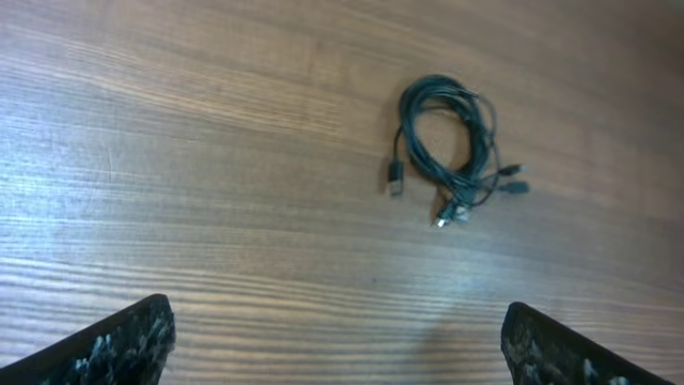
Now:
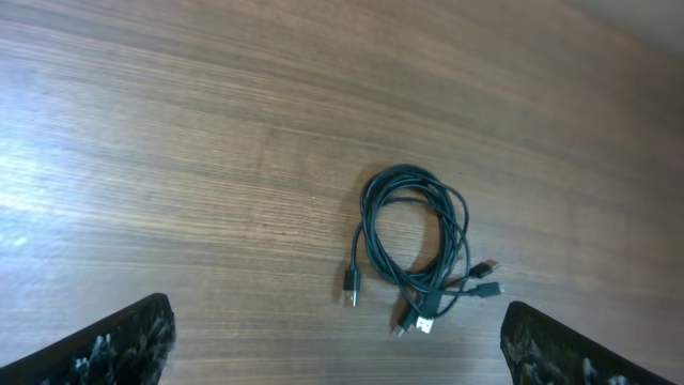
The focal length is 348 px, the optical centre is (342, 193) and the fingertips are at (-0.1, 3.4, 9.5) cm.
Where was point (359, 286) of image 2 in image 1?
[402, 179]
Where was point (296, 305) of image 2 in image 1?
[348, 192]
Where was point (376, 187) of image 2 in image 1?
[413, 92]
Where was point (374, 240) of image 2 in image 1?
[415, 137]
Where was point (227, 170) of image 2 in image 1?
[283, 73]
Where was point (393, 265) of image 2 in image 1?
[434, 160]
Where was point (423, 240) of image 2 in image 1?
[455, 146]
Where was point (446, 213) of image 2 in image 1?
[476, 120]
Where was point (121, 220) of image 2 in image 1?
[195, 107]
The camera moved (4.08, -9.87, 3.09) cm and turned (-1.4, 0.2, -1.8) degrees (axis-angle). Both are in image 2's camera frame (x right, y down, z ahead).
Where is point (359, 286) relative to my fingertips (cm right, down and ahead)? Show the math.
Match in image 1: (402, 179)
Lens distortion: small
With the camera's turn undone = (402, 179) rotated by (1.4, -0.2, 1.8) degrees = (401, 172)
Disparity in y = 172 - 286 = -114 px
Pixels from centre = 172 - 193 = -21 px
Depth = (focal length × move down - pixels from centre × move ahead) / disparity = (348 × (-9.87) - (-21) × 3.09) / (-114) = (-3434.76 - (-64.89)) / (-114) = -3369.87 / (-114) = 29.6 cm
Right of the camera = (x - centre x) × depth / focal length = (359 - 342) × 29.6 / 348 = 1.4 cm
Down from the camera = (y - centre y) × depth / focal length = (286 - 193) × 29.6 / 348 = 7.9 cm
Offset = (right, down, depth) - fingertips = (1.4, 7.9, 29.6) - (-0.1, 3.4, 9.5) = (1.5, 4.5, 20.1) cm
Between the fingers? no
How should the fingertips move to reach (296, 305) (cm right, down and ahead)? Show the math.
Match in image 1: (348, 192)
Lens distortion: small
With the camera's turn undone = (348, 192) rotated by (1.4, -0.2, 1.8) degrees = (347, 184)
Disparity in y = 184 - 305 = -121 px
Pixels from centre = 184 - 193 = -9 px
Depth = (focal length × move down - pixels from centre × move ahead) / disparity = (348 × (-9.87) - (-9) × 3.09) / (-121) = (-3434.76 - (-27.81)) / (-121) = -3406.95 / (-121) = 28.2 cm
Right of the camera = (x - centre x) × depth / focal length = (296 - 342) × 28.2 / 348 = -3.7 cm
Down from the camera = (y - centre y) × depth / focal length = (305 - 193) × 28.2 / 348 = 9.1 cm
Offset = (right, down, depth) - fingertips = (-3.7, 9.1, 28.2) - (-0.1, 3.4, 9.5) = (-3.6, 5.7, 18.7) cm
Between the fingers? no
